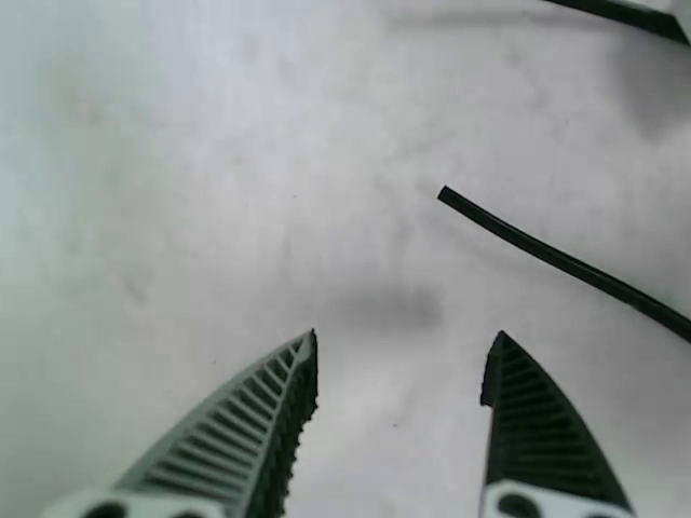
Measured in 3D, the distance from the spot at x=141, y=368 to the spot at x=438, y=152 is 10.5 centimetres.
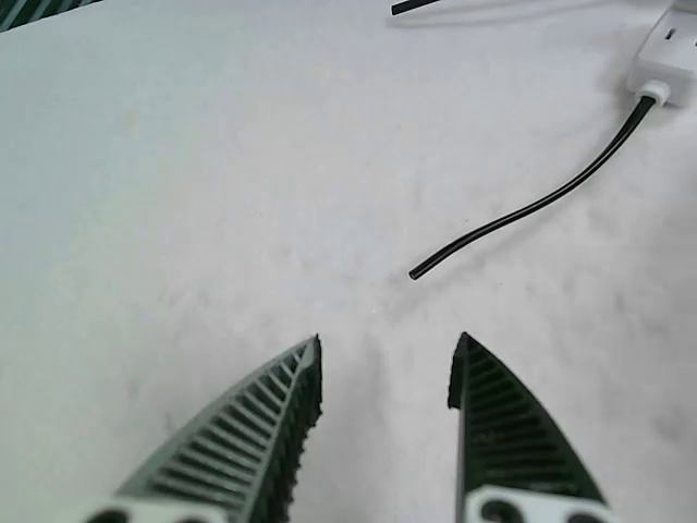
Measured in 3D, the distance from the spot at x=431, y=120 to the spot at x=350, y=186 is 4.4 centimetres.
